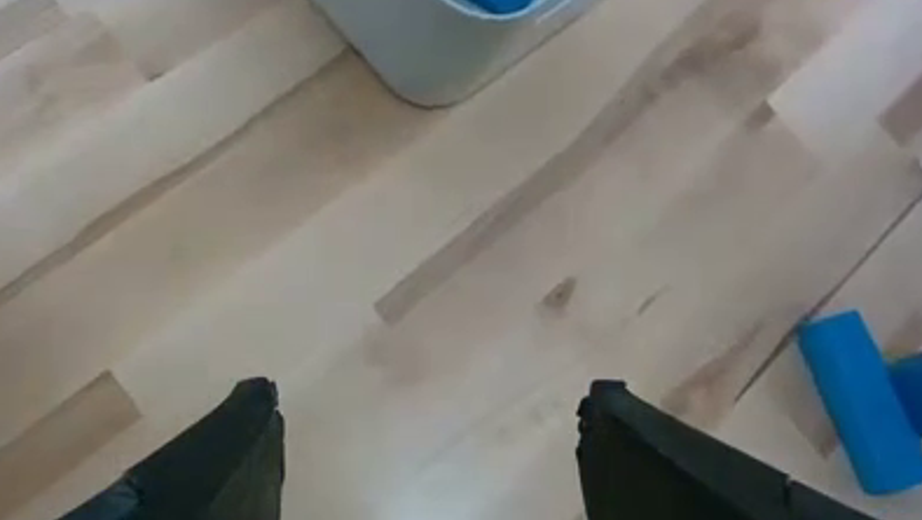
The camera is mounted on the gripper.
**Say the blue block at (x=843, y=359) is blown leftward. Does it drift toward the middle or the edge of the image?**
The middle.

**If the centre marker had to be moved to sit on the blue block at (x=843, y=359), should the marker go right or left?**
Right.

